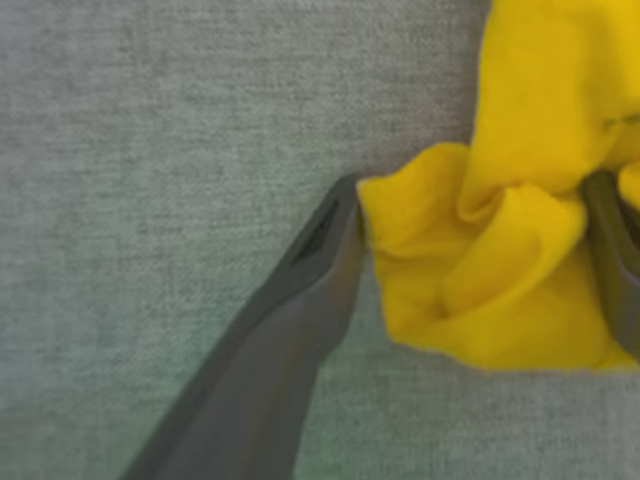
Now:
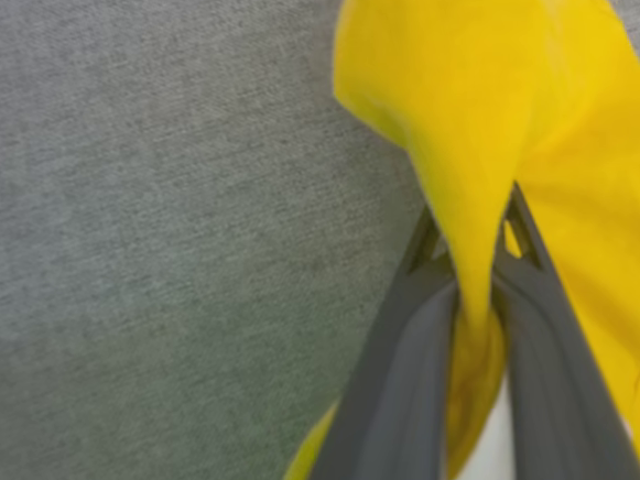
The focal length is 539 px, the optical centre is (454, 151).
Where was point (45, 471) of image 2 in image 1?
out of view
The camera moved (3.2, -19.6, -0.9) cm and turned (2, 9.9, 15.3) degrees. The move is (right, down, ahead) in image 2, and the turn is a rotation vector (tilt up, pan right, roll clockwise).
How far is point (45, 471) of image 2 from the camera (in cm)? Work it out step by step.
Match in image 1: out of view, so can't triangulate
Estimated depth ≈ 11.3 cm
